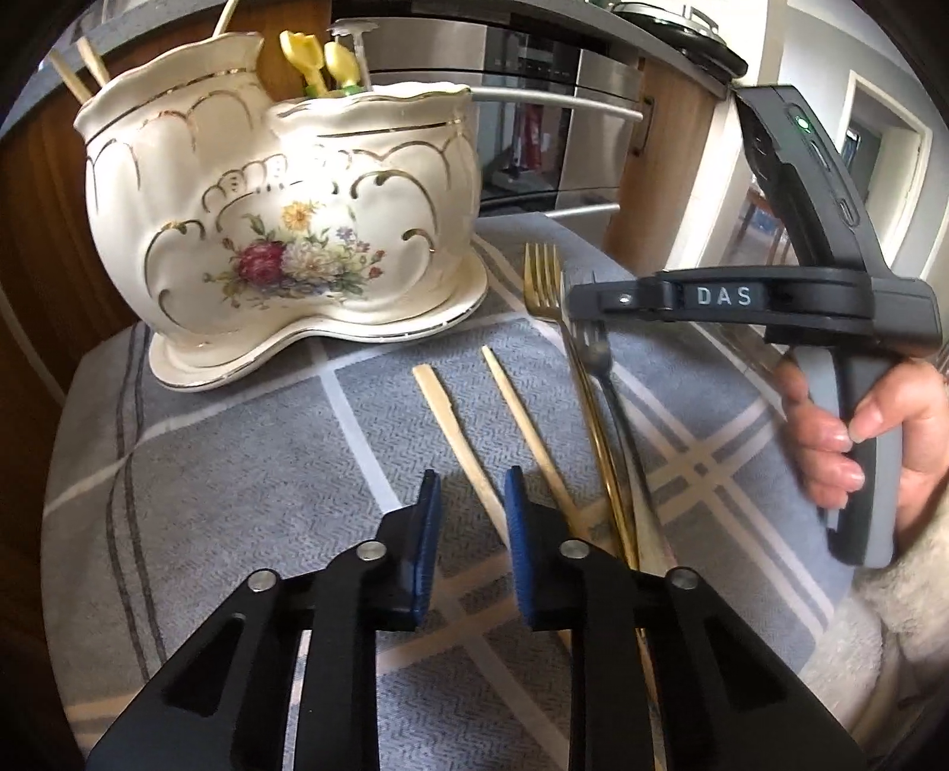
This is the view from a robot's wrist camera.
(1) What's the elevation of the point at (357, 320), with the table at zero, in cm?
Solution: roughly 2.6 cm
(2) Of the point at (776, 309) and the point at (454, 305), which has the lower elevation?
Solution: the point at (454, 305)
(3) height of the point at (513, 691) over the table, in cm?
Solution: roughly 0.0 cm
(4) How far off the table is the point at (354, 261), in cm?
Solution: roughly 5.9 cm
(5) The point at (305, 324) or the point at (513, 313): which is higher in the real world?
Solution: the point at (305, 324)
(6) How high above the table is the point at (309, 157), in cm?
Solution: roughly 9.9 cm
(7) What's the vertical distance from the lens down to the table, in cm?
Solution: roughly 12.4 cm
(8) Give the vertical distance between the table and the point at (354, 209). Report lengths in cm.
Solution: roughly 7.9 cm
